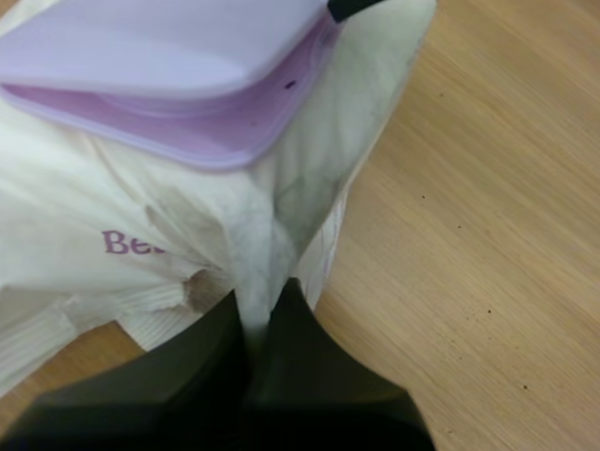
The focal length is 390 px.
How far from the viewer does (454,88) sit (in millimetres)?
238

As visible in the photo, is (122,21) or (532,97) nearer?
(122,21)

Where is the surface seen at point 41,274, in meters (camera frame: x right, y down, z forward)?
(-0.079, 0.015, 0.118)

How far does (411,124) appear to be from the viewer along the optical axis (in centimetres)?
21.2

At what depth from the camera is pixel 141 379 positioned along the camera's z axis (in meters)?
0.065

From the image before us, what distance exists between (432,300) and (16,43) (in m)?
0.166

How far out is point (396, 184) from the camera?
0.626 ft

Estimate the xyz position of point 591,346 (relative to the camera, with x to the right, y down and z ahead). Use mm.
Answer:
(142, 59, 181)

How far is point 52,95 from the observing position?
98 millimetres

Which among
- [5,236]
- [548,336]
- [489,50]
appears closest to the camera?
[5,236]

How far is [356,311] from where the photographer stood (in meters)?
0.156

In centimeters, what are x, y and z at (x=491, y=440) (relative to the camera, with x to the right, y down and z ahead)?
(7.5, 8.5, 14.8)

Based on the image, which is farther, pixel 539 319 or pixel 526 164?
pixel 526 164

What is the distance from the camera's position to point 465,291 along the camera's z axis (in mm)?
175

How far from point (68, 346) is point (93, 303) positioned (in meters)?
0.017

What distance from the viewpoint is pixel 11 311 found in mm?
122

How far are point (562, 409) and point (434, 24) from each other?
24.4cm

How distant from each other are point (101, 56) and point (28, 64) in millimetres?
18

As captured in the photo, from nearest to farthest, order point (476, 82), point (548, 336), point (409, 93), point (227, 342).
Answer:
1. point (227, 342)
2. point (548, 336)
3. point (409, 93)
4. point (476, 82)

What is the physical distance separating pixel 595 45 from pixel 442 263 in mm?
295

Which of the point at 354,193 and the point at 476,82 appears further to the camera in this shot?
the point at 476,82

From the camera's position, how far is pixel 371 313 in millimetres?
158

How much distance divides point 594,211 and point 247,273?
230 millimetres
